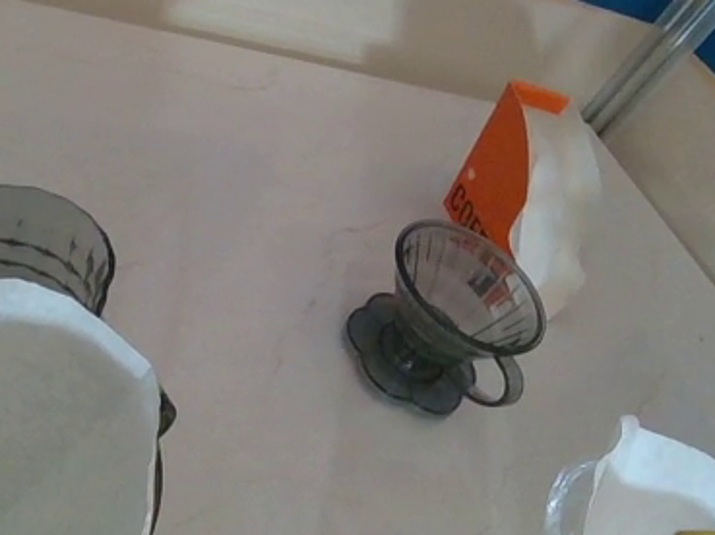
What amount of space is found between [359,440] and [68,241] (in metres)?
0.211

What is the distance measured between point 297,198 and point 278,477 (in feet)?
0.797

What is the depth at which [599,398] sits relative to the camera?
1.977 feet

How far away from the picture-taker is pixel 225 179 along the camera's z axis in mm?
560

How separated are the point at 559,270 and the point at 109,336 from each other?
1.499ft

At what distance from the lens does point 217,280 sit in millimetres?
487

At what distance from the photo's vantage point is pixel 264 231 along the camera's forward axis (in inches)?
21.32

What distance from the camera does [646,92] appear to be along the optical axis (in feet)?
3.151

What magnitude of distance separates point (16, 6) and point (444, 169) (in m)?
0.396

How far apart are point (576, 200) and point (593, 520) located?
37.6 cm

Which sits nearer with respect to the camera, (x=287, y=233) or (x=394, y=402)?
(x=394, y=402)

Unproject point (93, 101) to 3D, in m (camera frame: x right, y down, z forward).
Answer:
(-0.194, -0.122, 0.546)

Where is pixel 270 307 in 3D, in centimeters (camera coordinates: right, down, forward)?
(-5.7, 2.6, 49.3)

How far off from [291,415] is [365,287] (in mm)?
140

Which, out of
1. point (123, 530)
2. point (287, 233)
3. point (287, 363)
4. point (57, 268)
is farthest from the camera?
point (287, 233)

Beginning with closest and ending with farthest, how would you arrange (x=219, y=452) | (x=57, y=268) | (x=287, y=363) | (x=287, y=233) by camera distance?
(x=57, y=268)
(x=219, y=452)
(x=287, y=363)
(x=287, y=233)

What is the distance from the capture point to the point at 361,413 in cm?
47.1

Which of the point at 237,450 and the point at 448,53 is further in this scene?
the point at 448,53

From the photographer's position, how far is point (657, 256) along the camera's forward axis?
2.683ft

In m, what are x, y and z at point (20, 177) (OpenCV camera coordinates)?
(-0.213, -0.057, 0.461)

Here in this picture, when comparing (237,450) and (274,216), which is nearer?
(237,450)

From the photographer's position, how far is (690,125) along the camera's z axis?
92.5 centimetres

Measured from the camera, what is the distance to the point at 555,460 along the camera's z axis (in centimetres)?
53.0
